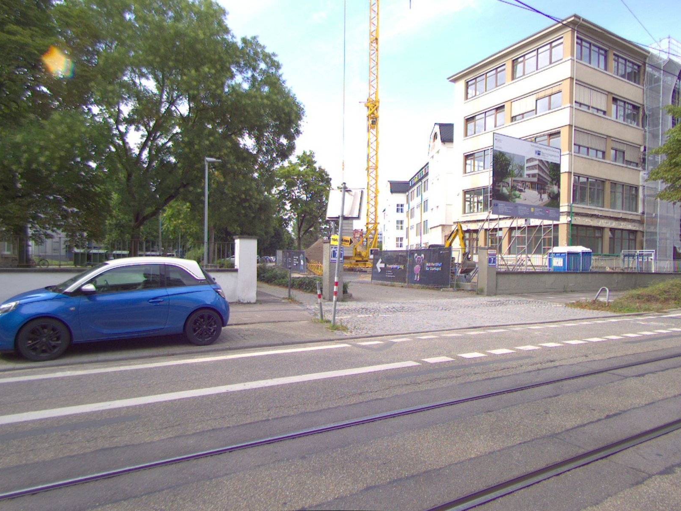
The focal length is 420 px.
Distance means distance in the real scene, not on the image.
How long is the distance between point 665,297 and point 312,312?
14945mm

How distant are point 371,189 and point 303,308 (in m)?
32.2

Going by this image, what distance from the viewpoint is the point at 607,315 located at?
1222cm

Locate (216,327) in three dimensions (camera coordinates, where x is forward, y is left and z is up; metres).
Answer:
(8.38, 2.50, -1.39)

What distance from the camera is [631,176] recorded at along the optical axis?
41321 mm

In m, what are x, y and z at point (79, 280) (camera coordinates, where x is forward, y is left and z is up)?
(6.39, 4.02, -0.37)

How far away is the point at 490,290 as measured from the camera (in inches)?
700

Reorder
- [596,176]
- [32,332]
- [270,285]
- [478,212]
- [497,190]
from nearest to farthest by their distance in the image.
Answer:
[32,332], [270,285], [497,190], [596,176], [478,212]

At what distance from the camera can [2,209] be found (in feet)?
51.2

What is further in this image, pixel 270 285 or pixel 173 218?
pixel 173 218

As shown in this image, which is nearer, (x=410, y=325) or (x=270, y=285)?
(x=410, y=325)

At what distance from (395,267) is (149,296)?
58.6 ft

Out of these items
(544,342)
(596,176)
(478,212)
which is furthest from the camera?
(478,212)

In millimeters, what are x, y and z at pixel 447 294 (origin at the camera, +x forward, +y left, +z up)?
(16359, -4180, -1459)

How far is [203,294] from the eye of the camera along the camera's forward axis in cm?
729

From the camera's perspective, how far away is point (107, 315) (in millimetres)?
6470

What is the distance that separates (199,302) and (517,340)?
5.82 m

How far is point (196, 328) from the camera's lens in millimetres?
7315

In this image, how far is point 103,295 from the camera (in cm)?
649

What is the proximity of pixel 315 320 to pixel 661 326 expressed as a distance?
8203mm

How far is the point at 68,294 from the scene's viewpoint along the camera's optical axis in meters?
6.27

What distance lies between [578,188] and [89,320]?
47733mm

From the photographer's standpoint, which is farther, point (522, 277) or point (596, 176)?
point (596, 176)
